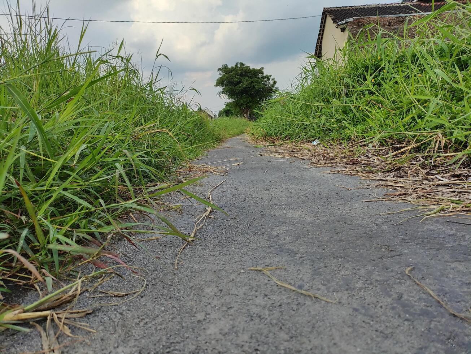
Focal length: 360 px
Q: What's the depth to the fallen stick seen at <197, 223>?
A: 83.8 centimetres
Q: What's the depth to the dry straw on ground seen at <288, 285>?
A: 71.7 centimetres
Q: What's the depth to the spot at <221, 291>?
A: 71.6 centimetres
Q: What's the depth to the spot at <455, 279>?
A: 71.5 centimetres
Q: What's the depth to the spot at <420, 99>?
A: 107.4 centimetres
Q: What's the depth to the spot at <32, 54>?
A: 95.4 centimetres
